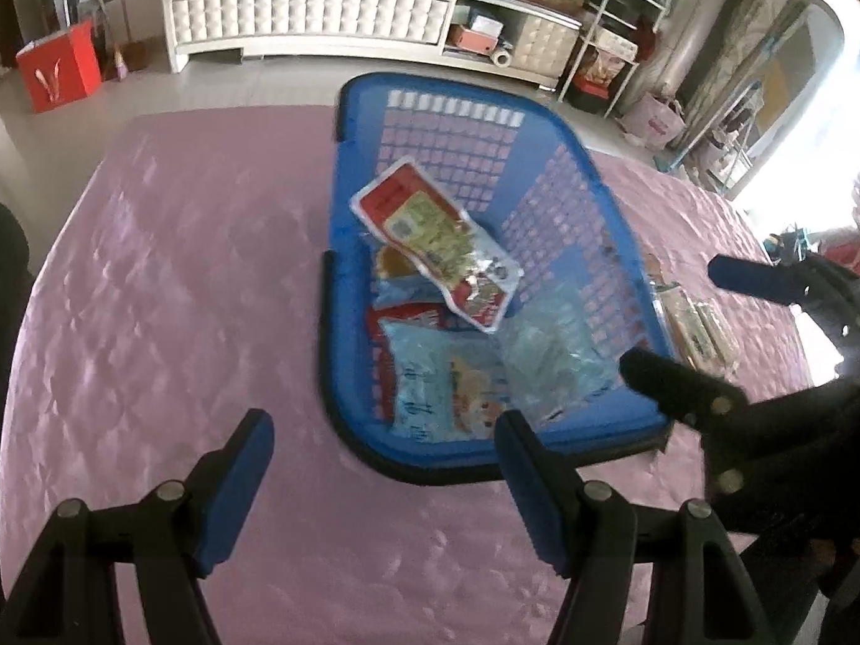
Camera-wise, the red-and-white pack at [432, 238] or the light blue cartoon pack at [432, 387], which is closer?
light blue cartoon pack

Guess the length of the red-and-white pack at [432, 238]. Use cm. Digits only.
14.1

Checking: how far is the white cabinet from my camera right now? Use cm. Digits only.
112.2

